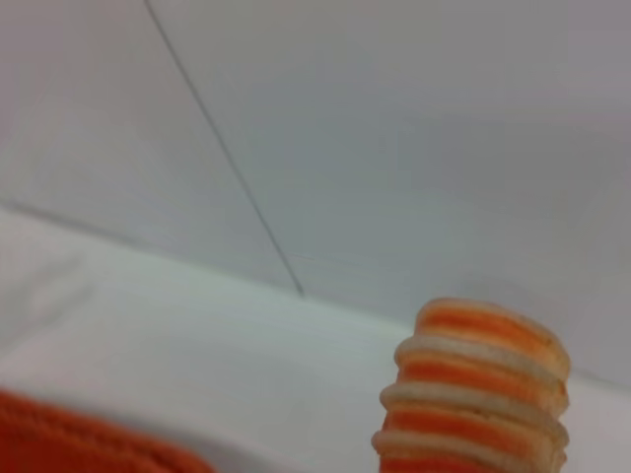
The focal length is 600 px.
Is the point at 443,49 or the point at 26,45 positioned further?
the point at 26,45

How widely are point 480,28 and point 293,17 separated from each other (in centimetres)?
7.8

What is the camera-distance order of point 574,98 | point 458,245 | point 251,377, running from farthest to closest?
point 251,377, point 458,245, point 574,98

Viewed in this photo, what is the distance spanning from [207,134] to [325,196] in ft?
0.253

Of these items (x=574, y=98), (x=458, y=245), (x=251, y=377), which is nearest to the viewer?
(x=574, y=98)

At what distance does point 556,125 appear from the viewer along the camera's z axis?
217 millimetres

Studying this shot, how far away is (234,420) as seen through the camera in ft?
1.241

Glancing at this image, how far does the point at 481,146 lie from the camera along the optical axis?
0.796 ft

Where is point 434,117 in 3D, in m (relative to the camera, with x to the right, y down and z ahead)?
(0.046, -0.049, 0.244)

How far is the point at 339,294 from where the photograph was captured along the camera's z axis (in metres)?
0.393

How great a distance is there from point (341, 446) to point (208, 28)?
23.3 centimetres

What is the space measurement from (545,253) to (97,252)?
43.2 centimetres

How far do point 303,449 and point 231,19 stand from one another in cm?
23.6

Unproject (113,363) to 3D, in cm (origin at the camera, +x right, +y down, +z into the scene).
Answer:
(-15.7, 9.4, 45.2)

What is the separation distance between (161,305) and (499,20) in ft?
1.190

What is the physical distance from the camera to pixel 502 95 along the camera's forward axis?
8.65 inches

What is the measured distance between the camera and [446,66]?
223 millimetres

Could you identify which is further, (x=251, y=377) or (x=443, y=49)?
(x=251, y=377)

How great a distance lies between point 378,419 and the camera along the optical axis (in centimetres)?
34.6

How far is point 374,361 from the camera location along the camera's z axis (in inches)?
14.81

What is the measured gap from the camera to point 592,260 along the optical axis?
0.260 m

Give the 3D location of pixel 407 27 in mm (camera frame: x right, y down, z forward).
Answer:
(31, -77, 219)
